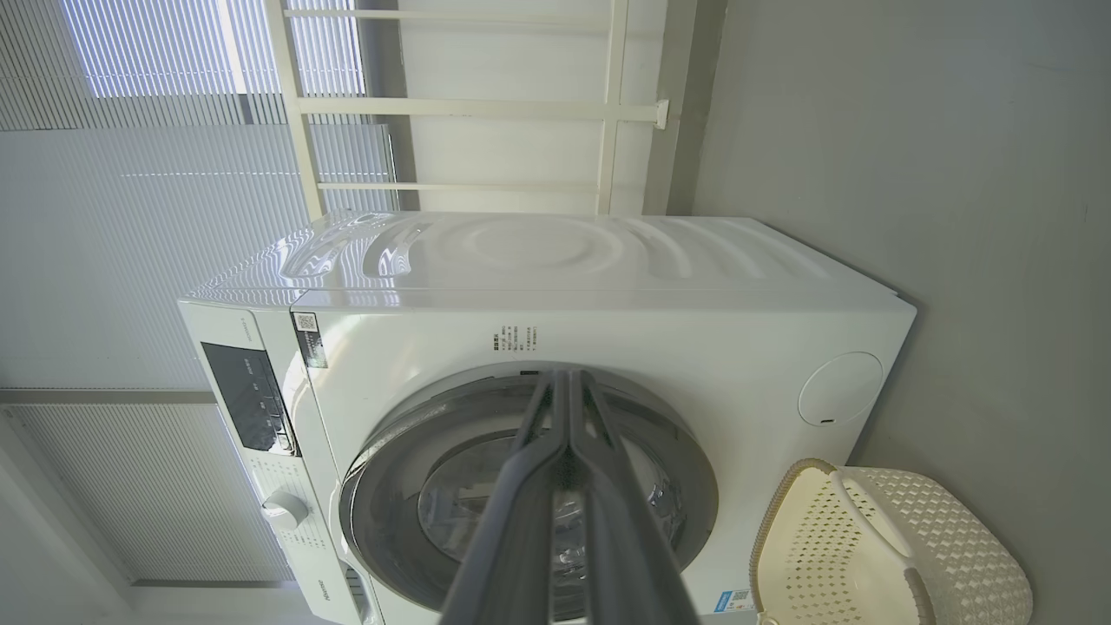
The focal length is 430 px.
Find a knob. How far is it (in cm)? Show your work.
Position in the image: (282, 512)
Edge pixels: (272, 494), (297, 527)
Size in pixels = √((297 - 272)² + (527 - 494)²) = 41 px
Actual size ≈ 5.5 cm
Depth = focal length × actual size / size in pixels = 430 × 5.5 / 41 = 57.7 cm
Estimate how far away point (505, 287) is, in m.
0.468
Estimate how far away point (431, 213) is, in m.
0.714
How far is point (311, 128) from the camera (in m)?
1.054
